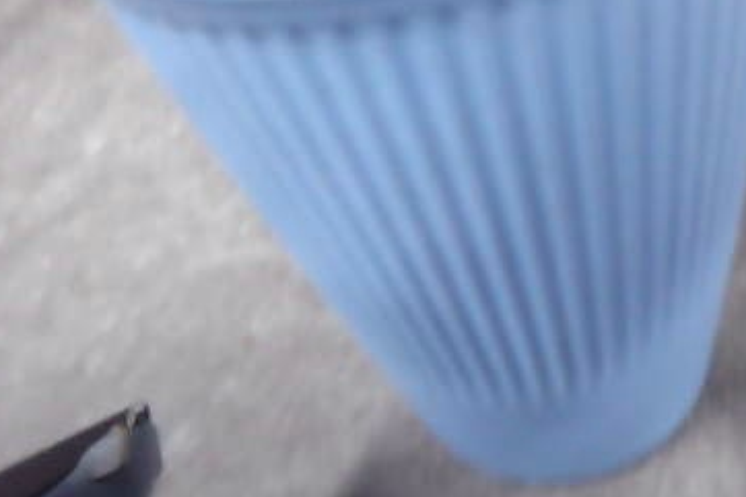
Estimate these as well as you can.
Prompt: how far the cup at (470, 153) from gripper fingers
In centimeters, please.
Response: 6.1 cm.

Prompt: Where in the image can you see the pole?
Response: Not in frame.

